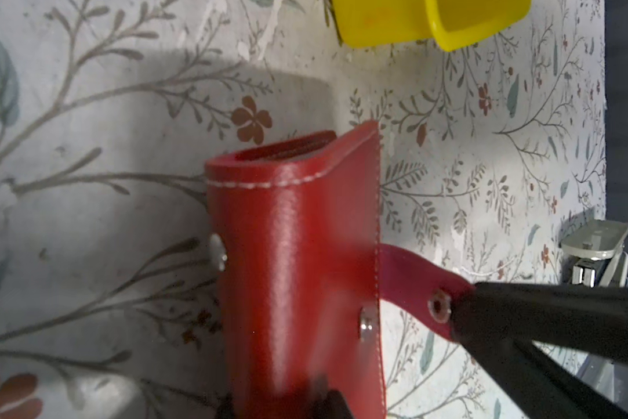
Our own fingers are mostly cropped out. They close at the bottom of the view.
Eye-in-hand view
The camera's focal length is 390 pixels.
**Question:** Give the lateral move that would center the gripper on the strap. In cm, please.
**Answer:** right 4.3 cm

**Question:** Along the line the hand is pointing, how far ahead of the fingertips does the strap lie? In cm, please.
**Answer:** 4.5 cm

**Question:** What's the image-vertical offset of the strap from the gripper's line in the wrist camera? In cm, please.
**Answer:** up 0.7 cm

